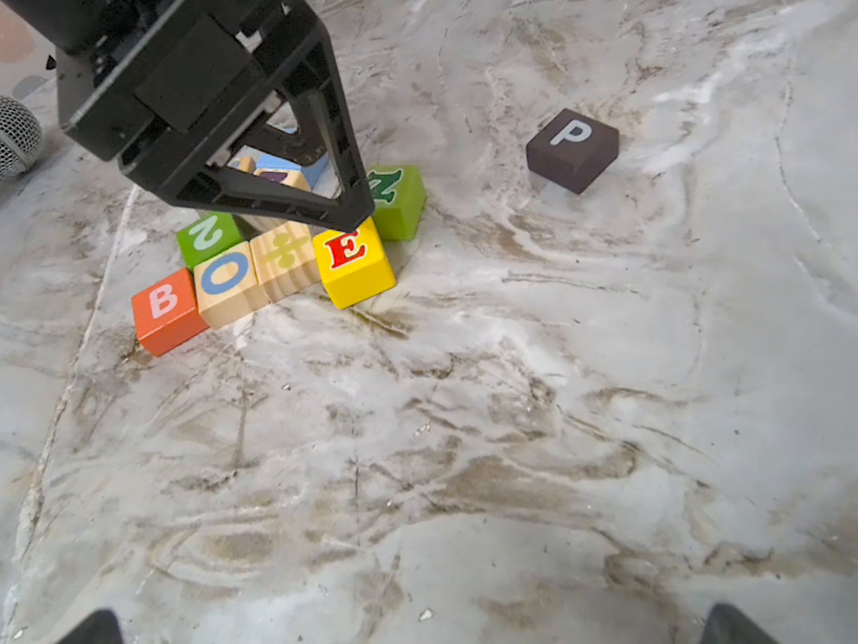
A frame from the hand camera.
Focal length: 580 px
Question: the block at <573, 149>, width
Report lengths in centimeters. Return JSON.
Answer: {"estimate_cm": 3.4}

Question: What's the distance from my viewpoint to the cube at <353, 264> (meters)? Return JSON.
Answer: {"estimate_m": 0.246}

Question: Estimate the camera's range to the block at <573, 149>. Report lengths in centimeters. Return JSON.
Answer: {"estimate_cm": 25.6}

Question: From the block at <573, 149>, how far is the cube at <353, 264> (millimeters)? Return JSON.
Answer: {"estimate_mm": 108}

